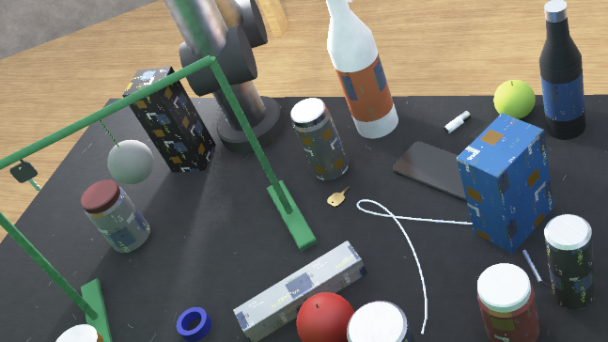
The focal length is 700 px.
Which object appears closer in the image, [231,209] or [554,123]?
[554,123]

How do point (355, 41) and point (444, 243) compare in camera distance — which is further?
point (355, 41)

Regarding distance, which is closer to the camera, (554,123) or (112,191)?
(554,123)

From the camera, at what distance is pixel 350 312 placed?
920mm

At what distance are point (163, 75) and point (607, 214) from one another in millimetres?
739

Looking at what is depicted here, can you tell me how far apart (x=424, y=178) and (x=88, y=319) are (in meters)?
0.570

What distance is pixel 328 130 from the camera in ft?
3.625

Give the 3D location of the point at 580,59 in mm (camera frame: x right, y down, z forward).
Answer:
(398, -160, 979)

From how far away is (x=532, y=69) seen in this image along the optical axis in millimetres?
2125

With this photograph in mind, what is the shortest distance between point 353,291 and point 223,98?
1.432 feet

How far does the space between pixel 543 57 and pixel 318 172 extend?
1.324 feet

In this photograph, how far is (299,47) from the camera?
103.01 inches

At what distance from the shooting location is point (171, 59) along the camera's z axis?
2845 millimetres

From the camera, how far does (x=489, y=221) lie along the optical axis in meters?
0.947

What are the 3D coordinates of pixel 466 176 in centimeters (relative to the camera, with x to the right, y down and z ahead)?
(21.5, 0.7, 91.0)

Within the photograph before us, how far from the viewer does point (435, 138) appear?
116.5 cm

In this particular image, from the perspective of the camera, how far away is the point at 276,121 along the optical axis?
1.283 meters
